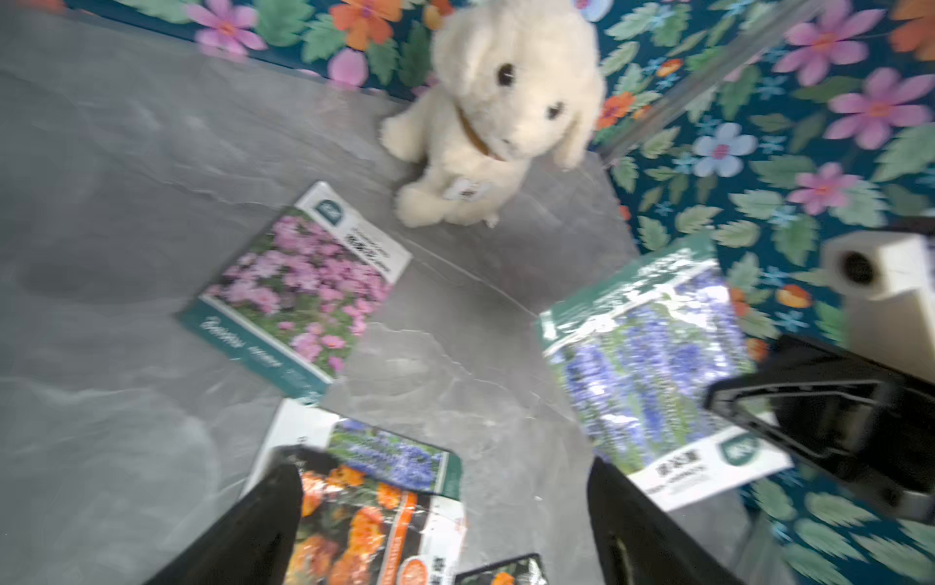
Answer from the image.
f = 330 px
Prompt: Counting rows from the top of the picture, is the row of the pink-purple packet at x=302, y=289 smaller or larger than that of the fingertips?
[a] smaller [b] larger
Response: [a]

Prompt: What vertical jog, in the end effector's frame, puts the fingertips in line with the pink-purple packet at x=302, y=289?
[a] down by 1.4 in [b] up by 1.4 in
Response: [a]

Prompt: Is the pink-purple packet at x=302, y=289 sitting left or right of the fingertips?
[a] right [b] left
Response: [b]

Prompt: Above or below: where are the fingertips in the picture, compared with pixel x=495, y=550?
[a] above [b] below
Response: [a]

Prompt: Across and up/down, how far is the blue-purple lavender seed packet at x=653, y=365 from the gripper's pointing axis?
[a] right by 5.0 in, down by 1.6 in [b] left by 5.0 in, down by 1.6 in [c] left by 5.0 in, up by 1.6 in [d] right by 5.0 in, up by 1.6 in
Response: [a]

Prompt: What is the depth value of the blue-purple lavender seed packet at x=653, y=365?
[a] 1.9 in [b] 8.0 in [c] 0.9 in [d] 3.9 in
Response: [b]

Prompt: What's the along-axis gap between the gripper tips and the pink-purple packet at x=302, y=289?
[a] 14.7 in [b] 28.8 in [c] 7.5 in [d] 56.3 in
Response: [c]

